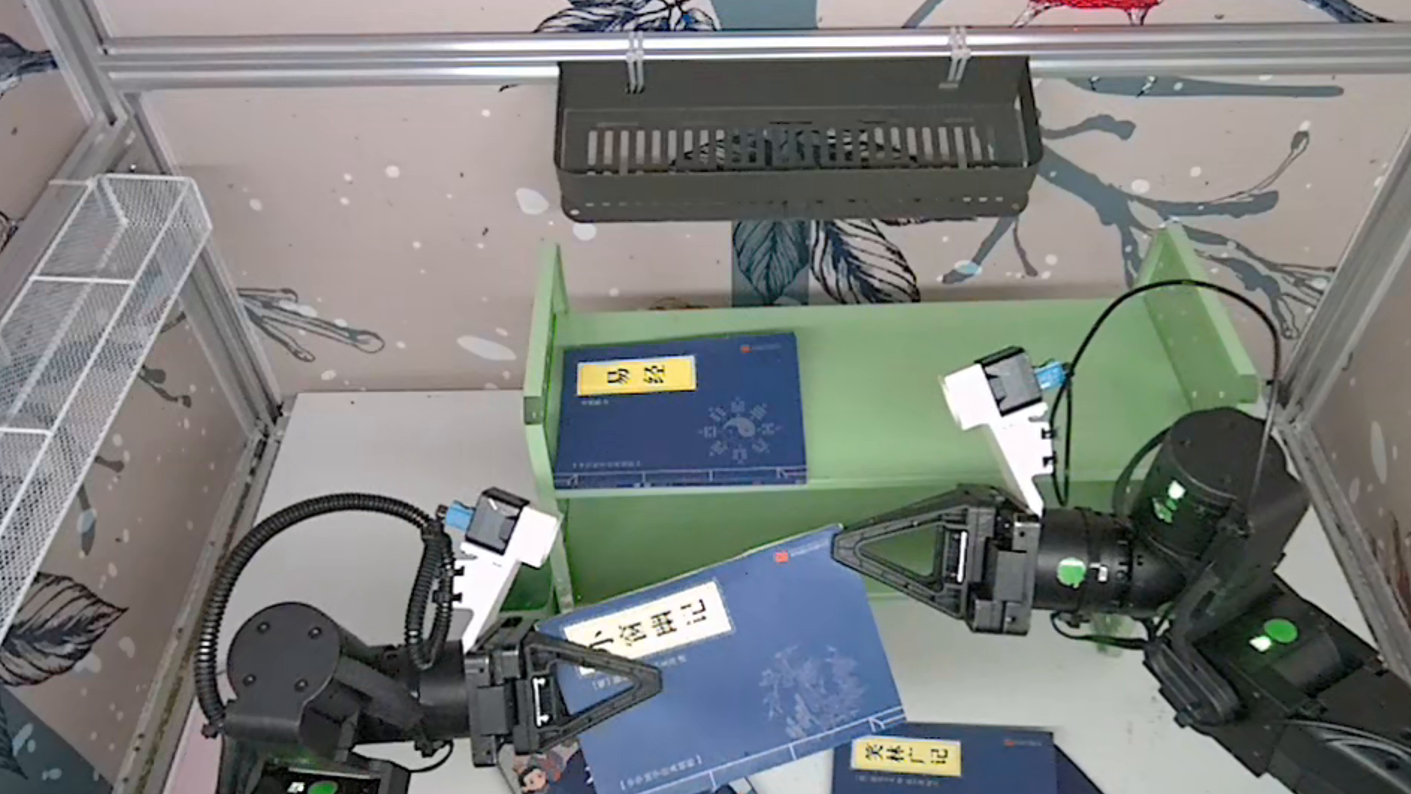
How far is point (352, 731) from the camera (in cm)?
58.0
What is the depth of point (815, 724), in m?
0.626
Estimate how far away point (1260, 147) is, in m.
1.040
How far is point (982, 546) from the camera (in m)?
0.579
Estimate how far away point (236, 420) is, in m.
1.246
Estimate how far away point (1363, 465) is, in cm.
113.8
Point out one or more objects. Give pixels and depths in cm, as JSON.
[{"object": "dark hanging perforated basket", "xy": [694, 138], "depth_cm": 107.7}, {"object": "white wire mesh tray", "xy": [12, 462], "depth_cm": 76.3}]
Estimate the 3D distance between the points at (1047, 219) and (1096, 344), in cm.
59.7
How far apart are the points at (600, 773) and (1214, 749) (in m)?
0.334
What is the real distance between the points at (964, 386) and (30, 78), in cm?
81.4
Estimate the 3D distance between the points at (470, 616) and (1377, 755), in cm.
45.7
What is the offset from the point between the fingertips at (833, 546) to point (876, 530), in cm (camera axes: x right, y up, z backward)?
2.3, 1.0, 1.1
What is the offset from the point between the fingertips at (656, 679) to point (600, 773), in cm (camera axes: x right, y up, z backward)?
-3.3, -5.4, 0.4
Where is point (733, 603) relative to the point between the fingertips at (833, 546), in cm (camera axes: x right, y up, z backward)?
-5.6, -3.3, -0.8
